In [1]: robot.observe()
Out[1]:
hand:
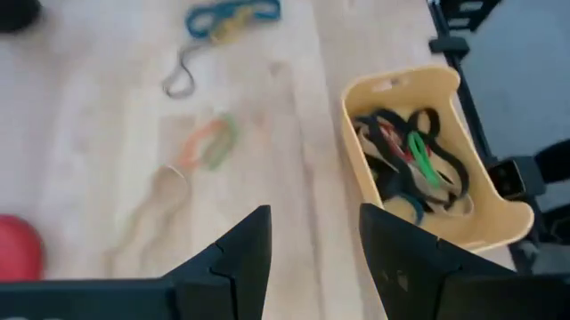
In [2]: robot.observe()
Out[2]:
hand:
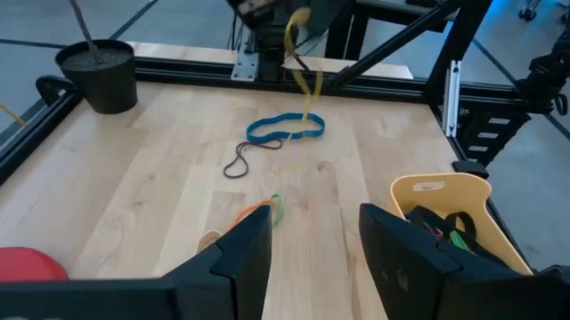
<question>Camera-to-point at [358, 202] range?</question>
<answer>0.438m</answer>
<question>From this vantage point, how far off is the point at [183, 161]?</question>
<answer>0.466m</answer>
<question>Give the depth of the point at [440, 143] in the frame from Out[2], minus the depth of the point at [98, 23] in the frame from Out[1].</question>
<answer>0.104m</answer>
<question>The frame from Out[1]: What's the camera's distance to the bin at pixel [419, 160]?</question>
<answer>0.332m</answer>
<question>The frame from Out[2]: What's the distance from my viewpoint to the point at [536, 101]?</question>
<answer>0.644m</answer>
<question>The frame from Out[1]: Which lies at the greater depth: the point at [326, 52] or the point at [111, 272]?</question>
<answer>The point at [326, 52]</answer>
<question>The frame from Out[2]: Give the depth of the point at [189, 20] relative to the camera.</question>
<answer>2.937m</answer>
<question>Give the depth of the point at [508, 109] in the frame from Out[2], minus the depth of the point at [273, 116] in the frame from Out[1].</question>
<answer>0.250m</answer>
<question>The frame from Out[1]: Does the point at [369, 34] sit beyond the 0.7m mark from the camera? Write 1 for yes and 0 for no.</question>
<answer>0</answer>
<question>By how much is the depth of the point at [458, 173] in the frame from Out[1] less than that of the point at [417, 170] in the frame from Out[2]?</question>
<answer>0.160m</answer>
